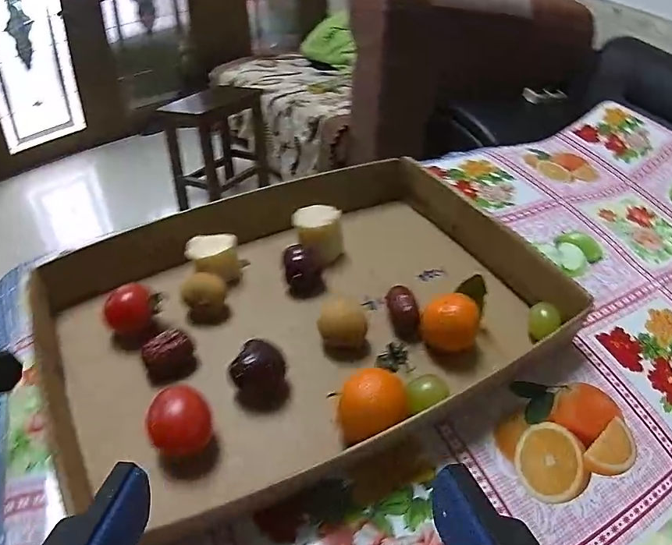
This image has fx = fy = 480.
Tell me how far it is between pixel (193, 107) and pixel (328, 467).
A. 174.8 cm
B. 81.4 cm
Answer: A
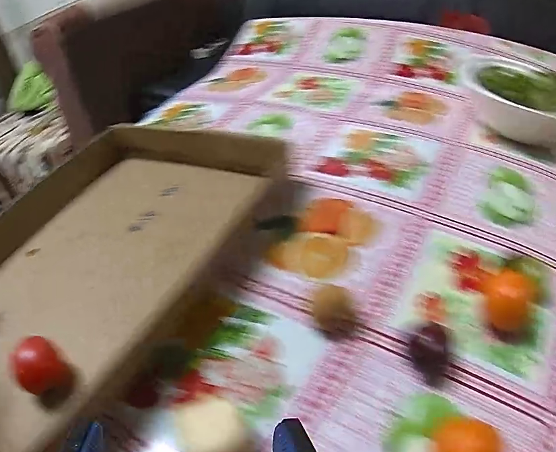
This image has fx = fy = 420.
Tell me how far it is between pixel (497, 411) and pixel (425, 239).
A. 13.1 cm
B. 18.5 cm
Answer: A
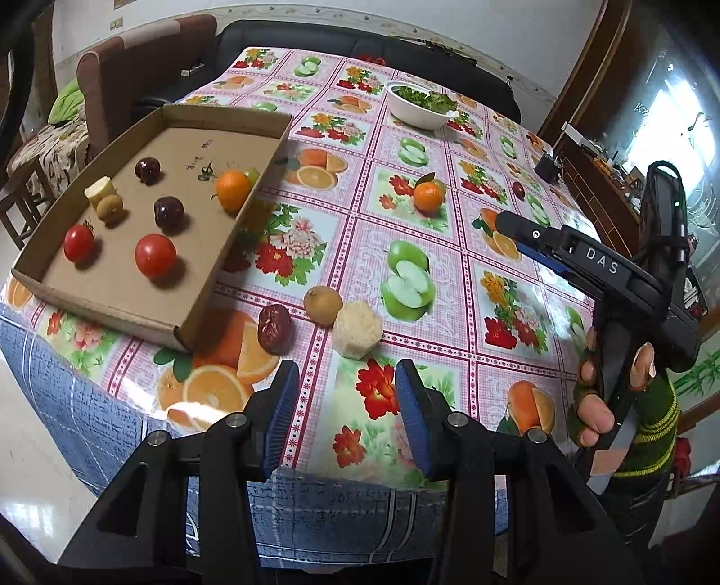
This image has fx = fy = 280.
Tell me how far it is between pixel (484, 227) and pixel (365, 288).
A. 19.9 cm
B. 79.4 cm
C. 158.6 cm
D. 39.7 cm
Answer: A
